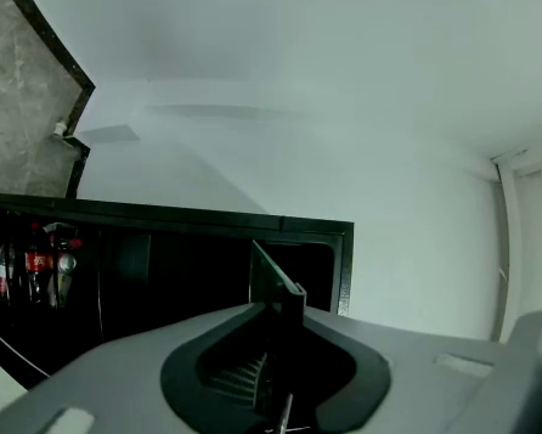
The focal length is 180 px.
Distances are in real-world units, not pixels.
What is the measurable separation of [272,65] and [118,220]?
69.9 cm

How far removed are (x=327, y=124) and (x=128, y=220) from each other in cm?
76.6

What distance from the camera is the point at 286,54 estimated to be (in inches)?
20.25

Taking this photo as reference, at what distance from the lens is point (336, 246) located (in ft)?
0.843

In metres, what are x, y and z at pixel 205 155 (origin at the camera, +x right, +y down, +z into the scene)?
(-0.242, -0.231, 0.645)

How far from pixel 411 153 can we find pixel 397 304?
2.391 feet

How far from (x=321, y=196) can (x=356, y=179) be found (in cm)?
18.0

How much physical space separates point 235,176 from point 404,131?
34.36 inches

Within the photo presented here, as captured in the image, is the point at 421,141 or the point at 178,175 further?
the point at 421,141

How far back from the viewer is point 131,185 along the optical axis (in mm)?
598

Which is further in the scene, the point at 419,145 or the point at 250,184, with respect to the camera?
the point at 419,145

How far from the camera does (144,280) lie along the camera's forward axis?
483 millimetres

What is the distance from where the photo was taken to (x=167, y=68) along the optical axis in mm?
549

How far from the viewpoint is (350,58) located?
1.638 feet

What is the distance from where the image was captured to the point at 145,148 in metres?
0.621

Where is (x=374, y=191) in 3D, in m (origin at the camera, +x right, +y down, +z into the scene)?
(0.440, -0.109, 0.710)

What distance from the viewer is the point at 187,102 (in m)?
0.633

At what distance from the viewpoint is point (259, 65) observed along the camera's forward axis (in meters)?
0.565

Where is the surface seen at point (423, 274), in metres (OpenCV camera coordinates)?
(0.722, 0.272, 0.696)

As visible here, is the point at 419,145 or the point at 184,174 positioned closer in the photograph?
the point at 184,174

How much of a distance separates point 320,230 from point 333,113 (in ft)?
2.232
